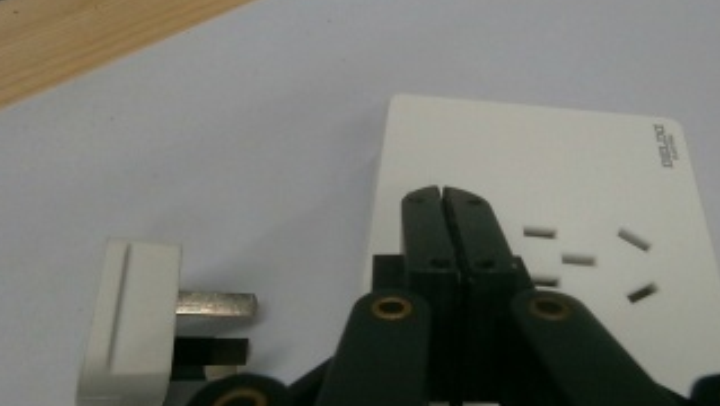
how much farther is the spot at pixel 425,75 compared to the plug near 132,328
78 mm

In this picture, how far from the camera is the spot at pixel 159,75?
185 mm

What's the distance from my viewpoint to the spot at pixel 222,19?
200 mm

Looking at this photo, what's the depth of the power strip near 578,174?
126 mm

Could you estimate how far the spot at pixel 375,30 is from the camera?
193 mm

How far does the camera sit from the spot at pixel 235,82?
182 mm

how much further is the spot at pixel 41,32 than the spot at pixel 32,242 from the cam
79 mm

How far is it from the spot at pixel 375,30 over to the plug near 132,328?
141 mm

